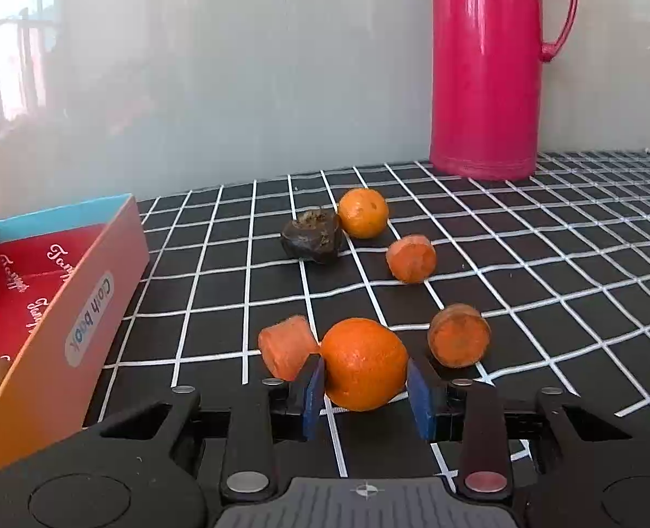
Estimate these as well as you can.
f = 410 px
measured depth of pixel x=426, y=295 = 0.245 m
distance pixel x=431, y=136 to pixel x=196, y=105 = 0.284 m
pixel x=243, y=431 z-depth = 0.078 m
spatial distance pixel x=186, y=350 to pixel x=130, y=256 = 0.095 m
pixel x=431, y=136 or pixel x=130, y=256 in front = pixel x=130, y=256
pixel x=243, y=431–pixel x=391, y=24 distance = 0.481 m
